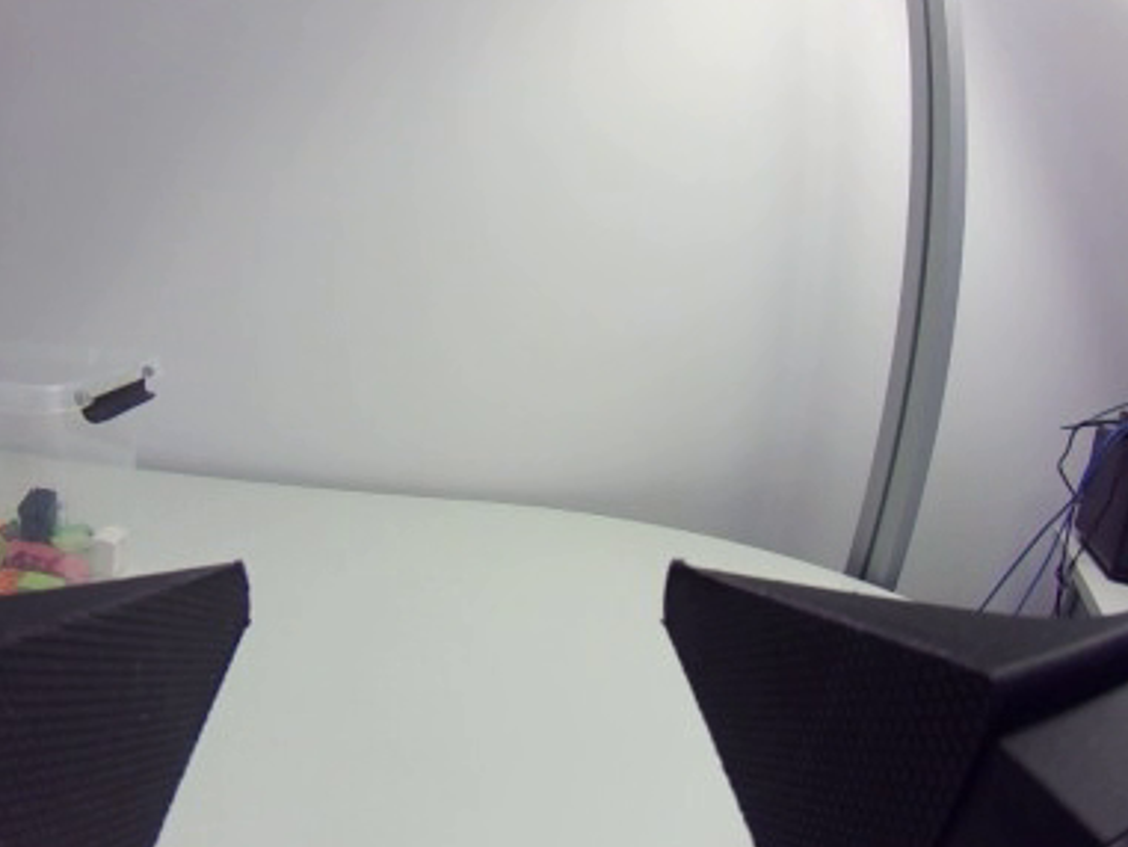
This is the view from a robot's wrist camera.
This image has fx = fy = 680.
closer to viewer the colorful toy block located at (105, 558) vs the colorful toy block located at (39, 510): The colorful toy block located at (39, 510).
